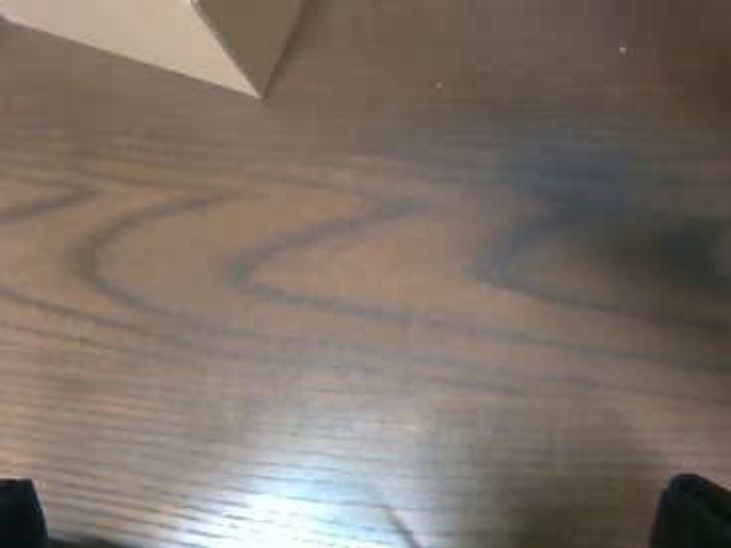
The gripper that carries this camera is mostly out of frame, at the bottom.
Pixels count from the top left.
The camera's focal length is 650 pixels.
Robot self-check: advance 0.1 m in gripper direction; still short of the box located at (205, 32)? yep
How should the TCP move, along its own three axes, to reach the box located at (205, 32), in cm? Move 6.9 cm to the left, 5.6 cm up and 26.3 cm forward.
